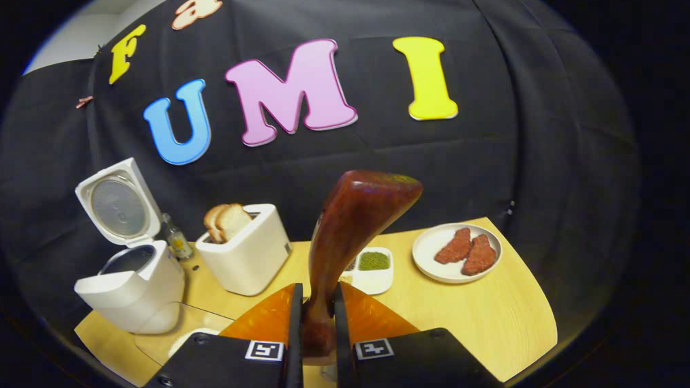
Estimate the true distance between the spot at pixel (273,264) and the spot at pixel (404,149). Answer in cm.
about 48.3 centimetres
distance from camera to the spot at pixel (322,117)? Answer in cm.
about 56.5 centimetres
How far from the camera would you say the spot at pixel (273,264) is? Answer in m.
about 0.468 metres
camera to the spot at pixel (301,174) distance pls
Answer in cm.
about 63.7 centimetres
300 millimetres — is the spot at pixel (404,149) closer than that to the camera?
no
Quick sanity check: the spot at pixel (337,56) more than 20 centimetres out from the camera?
yes
